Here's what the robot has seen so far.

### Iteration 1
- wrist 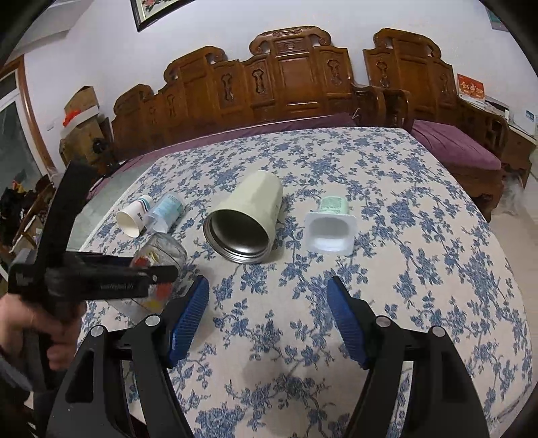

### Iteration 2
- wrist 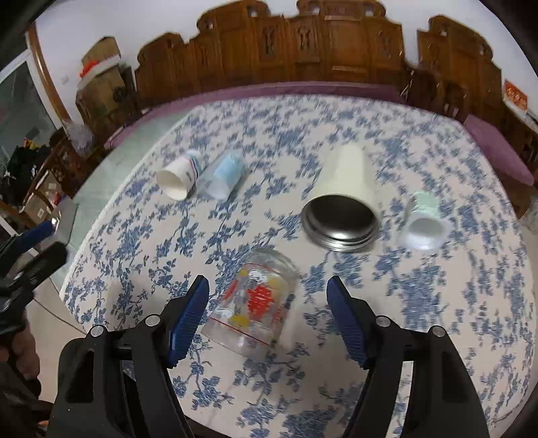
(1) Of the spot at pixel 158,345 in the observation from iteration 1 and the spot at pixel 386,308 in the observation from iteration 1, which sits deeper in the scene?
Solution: the spot at pixel 386,308 in the observation from iteration 1
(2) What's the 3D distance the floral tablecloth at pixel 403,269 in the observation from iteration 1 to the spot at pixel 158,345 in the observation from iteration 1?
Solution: 26.6 cm
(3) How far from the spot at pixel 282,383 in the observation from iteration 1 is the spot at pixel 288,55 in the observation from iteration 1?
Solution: 147.3 cm
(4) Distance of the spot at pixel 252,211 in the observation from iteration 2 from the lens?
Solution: 31.2 cm
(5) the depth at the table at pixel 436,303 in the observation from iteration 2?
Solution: 17.7 cm
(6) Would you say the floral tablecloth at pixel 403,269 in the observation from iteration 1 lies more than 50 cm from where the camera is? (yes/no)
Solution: no
